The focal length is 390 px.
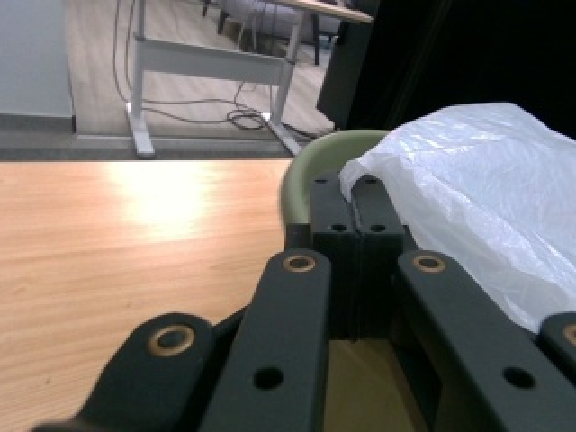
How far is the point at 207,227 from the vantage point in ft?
1.474

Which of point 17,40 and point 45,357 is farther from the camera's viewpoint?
point 17,40

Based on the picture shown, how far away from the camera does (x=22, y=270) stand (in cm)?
34.7

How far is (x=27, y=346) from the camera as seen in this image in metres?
0.295

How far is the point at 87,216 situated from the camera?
418mm

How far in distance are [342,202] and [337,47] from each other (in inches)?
84.01

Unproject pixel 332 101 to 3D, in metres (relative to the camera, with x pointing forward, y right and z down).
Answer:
(2.105, 0.242, -0.622)

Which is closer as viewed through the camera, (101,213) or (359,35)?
(101,213)

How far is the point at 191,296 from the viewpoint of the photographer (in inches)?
14.40

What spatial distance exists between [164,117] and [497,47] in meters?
1.518

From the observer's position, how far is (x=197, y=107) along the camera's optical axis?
7.200ft

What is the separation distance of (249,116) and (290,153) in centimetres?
41.4

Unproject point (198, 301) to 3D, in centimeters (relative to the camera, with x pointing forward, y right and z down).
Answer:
(36.4, -8.1, 7.8)

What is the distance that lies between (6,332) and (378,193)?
0.315 metres

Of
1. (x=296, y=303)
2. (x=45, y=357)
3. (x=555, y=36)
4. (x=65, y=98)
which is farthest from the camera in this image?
(x=65, y=98)

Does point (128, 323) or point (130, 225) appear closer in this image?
point (128, 323)

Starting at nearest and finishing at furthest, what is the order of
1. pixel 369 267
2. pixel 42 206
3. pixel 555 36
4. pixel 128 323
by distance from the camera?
1. pixel 369 267
2. pixel 128 323
3. pixel 42 206
4. pixel 555 36

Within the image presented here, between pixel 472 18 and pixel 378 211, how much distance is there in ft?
5.323

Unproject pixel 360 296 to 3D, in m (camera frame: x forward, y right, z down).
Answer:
(0.091, 0.017, 0.019)

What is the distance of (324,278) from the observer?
2.87 inches

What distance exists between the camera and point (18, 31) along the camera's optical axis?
141.3 centimetres

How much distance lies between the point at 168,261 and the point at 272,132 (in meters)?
1.847

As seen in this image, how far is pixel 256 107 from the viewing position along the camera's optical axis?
2.358 metres
